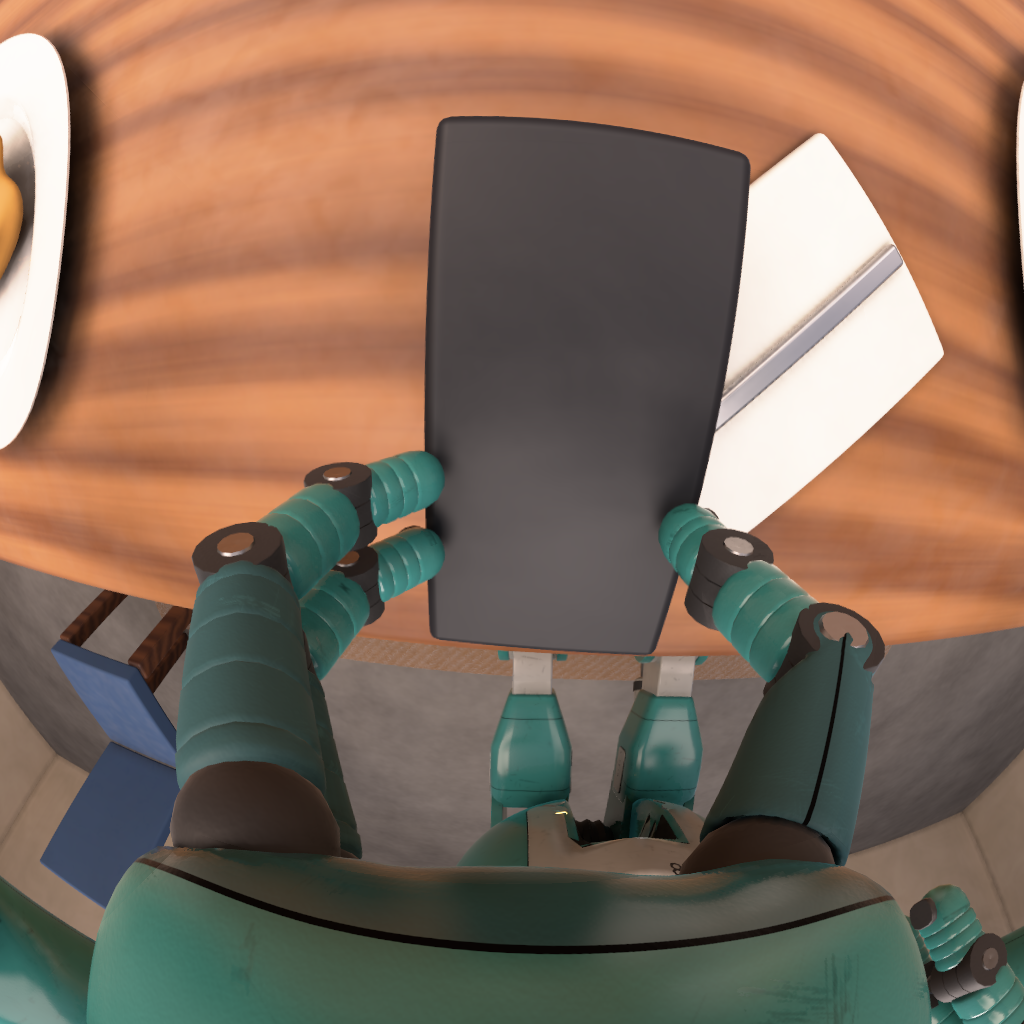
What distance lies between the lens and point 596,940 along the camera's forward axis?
0.074 feet

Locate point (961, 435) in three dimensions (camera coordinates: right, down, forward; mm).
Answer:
(265, -45, 188)

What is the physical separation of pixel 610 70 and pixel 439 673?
1363 millimetres

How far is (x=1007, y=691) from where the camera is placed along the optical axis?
4.574 ft

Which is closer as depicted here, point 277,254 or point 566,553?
point 566,553

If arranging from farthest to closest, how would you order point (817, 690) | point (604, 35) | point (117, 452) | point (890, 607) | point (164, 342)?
point (890, 607) → point (117, 452) → point (164, 342) → point (604, 35) → point (817, 690)

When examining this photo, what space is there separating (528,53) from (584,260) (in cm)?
13.0

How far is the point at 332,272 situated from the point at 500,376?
0.119m

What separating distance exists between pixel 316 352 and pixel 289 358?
0.049ft

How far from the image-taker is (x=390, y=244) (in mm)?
172

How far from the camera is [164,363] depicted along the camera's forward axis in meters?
0.197

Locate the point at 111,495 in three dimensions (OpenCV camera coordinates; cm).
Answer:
(-26.8, -1.1, 23.8)

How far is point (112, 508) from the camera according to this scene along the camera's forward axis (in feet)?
0.797

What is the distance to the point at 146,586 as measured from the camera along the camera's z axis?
27.3 centimetres

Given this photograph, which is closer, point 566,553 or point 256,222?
point 566,553

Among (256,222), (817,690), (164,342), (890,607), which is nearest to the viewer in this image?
(817,690)

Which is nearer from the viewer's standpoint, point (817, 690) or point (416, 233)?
point (817, 690)

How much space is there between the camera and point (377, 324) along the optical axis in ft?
0.617

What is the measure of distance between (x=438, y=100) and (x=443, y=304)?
0.122 metres

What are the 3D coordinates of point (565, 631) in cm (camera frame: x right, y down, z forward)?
(1.8, 3.9, 15.2)

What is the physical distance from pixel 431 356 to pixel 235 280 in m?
0.144

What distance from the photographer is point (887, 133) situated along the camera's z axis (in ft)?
0.398

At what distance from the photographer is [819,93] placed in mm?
120
